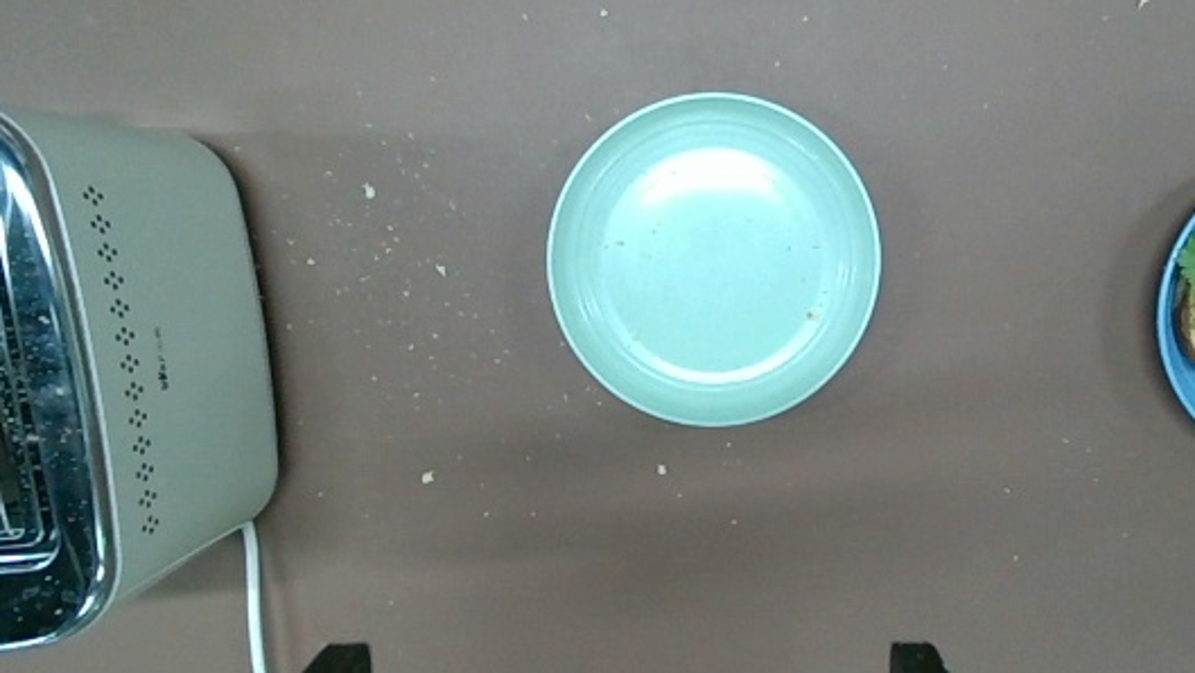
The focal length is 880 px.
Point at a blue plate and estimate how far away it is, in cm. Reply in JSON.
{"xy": [714, 258], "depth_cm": 53.3}
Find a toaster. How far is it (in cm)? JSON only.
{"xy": [118, 409], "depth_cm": 39.3}
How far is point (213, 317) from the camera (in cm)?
47.6
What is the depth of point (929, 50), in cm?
52.2
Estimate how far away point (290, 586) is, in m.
0.569
